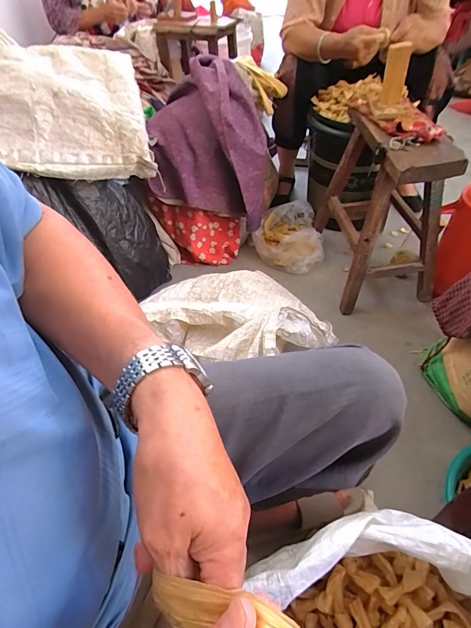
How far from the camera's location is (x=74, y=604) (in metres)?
0.228

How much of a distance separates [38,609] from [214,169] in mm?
1014

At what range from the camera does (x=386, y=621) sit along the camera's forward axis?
40.6cm

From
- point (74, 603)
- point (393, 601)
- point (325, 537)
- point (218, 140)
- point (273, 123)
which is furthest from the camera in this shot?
point (273, 123)

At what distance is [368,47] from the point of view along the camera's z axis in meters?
0.941

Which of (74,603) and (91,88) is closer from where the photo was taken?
(74,603)

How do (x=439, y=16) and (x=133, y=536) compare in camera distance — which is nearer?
(x=133, y=536)

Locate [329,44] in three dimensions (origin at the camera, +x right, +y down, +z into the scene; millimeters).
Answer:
(262, -750, 1011)

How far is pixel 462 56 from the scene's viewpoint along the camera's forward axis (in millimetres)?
2179

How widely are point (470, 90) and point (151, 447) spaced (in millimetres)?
2725

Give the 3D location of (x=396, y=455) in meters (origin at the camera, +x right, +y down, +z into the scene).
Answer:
(0.349, 0.307, 0.790)

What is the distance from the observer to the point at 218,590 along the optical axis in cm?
19.9

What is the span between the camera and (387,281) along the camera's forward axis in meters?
1.093

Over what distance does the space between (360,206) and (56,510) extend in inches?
46.94

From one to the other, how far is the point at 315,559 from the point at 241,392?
0.170m

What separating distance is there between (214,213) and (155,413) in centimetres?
98.5

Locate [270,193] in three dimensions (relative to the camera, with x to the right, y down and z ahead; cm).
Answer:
(13.0, -44.3, 133.5)

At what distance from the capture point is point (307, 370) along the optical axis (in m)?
0.390

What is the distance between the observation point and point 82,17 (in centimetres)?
178.3

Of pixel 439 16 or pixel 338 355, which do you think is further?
pixel 439 16

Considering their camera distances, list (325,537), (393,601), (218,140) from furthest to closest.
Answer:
(218,140) > (393,601) > (325,537)

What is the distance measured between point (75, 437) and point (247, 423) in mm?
177

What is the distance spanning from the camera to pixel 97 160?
76.6 centimetres
